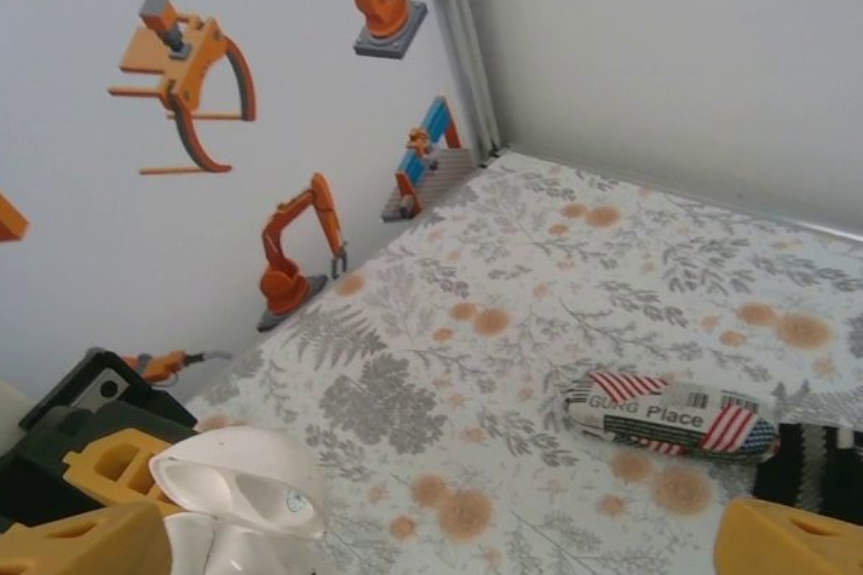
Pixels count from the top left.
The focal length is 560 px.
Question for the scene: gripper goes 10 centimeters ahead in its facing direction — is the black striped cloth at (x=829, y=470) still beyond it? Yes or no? Yes
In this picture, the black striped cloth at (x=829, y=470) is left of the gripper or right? Right!
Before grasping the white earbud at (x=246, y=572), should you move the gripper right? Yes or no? No
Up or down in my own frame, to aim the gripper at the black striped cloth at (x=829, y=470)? The gripper should go down.
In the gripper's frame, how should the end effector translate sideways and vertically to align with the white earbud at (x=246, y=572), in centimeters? Go 4.0 centimeters to the left and 2.3 centimeters down.
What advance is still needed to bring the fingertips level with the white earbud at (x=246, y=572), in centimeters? The white earbud at (x=246, y=572) is 1.1 centimeters ahead.
